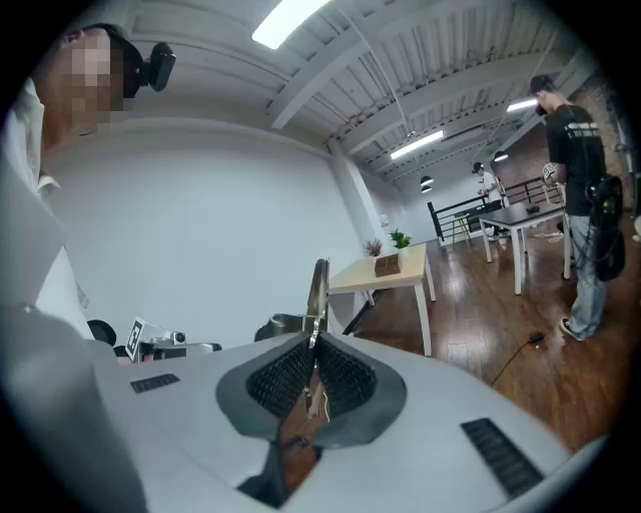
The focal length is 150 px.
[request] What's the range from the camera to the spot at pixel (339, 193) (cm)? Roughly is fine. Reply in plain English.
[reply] The range from the camera to the spot at pixel (339, 193) is 238 cm.
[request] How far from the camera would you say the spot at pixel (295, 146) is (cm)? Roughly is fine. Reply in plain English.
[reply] The range from the camera to the spot at pixel (295, 146) is 180 cm.
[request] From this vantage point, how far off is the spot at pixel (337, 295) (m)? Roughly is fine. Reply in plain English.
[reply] In this image, the depth of the spot at pixel (337, 295) is roughly 1.75 m.
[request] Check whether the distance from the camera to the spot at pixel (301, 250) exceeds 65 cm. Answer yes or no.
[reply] Yes.
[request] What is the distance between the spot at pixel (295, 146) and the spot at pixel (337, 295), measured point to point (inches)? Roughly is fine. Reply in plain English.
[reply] Straight-line distance, the spot at pixel (295, 146) to the spot at pixel (337, 295): 81 in.
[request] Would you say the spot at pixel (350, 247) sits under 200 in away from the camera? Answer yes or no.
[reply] Yes.
